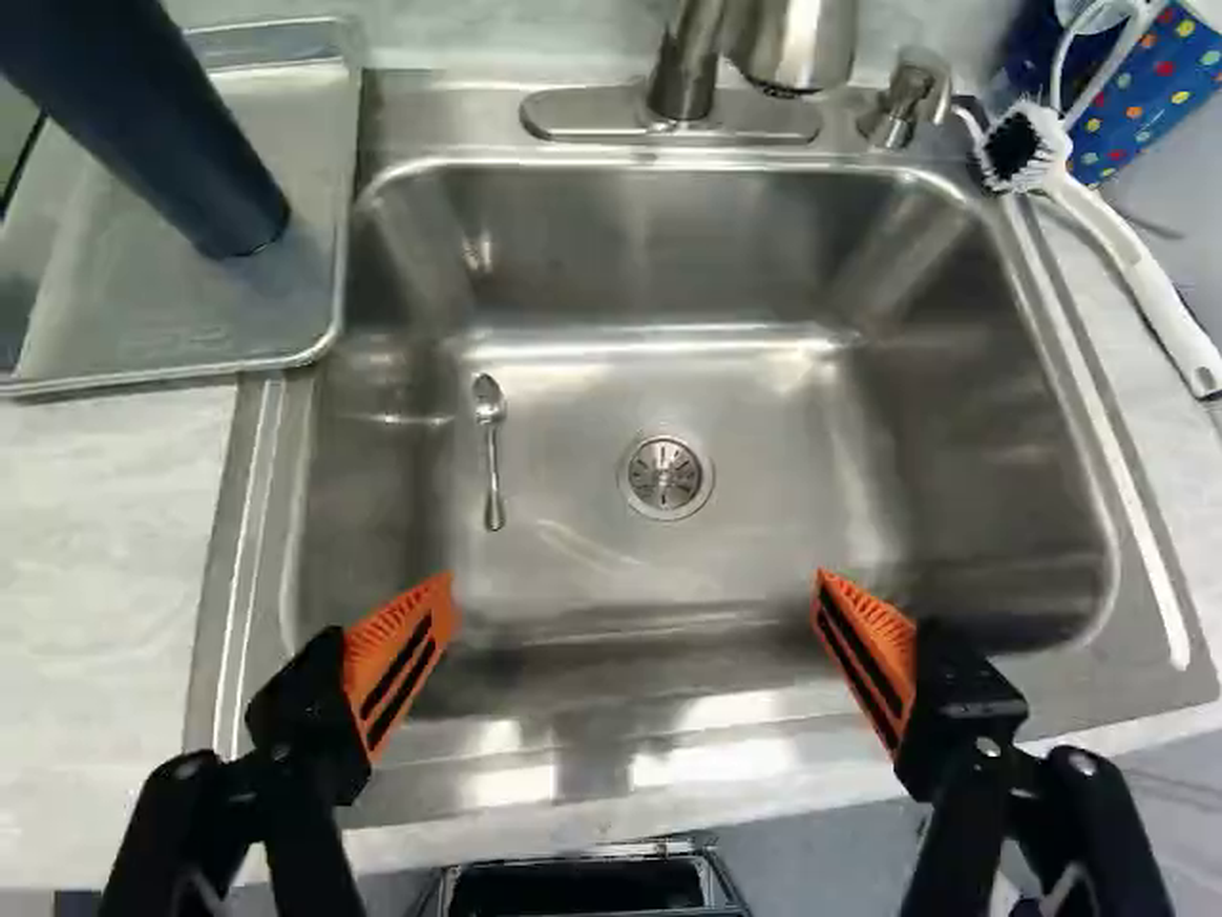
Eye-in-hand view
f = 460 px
Q: With depth measured from the camera, does `depth(the drain) < depth(the faucet)` hold?
A: no
Q: If you ran a tape measure from the lens to each object, which of the faucet or the drain would give the larger reading?
A: the drain
